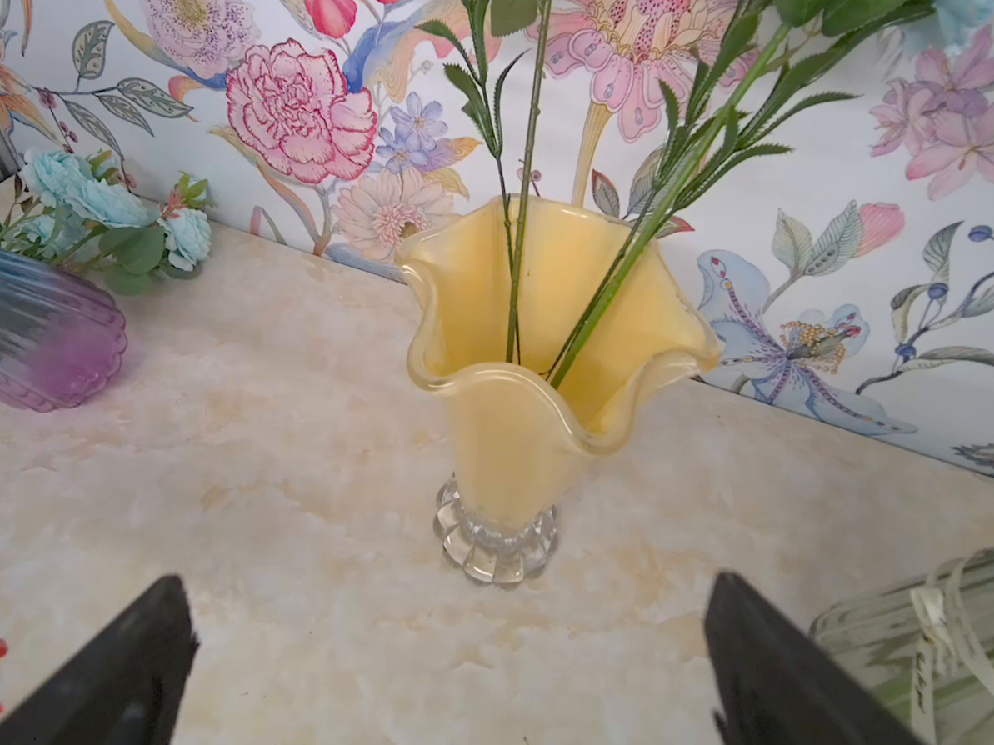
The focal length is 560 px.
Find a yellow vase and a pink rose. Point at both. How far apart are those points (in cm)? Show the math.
Yellow vase: pixel (528, 430), depth ≈ 23.6 cm
Pink rose: pixel (295, 114), depth ≈ 50.7 cm
Difference in the image plane ≈ 26.9 cm
Depth difference = 50.7 - 23.6 = 27.1 cm
Straight-line distance = √(difference in the image plane² + depth difference²) = √(26.9² + 27.1²) = 38.2 cm
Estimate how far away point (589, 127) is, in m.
0.421
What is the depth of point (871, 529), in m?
0.431
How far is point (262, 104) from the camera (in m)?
0.513
